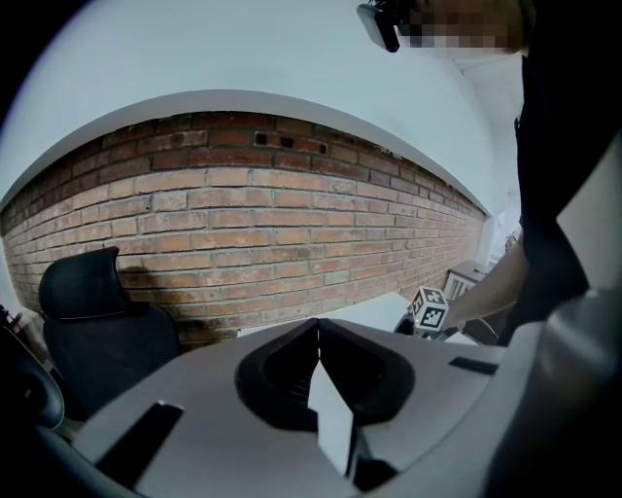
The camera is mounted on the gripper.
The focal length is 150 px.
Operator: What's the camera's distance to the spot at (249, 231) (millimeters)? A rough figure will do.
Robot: 418 millimetres
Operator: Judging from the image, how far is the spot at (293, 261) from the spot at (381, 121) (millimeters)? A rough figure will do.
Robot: 520 millimetres
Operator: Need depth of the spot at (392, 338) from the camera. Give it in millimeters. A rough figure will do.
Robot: 69 millimetres
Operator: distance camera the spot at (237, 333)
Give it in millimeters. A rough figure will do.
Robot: 482 millimetres
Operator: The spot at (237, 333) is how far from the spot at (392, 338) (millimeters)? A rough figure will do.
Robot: 596 millimetres
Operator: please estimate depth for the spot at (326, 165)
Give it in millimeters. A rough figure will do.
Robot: 450 millimetres
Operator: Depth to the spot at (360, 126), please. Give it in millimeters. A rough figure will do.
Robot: 347 millimetres
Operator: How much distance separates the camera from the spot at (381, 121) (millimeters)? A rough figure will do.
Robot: 323 millimetres
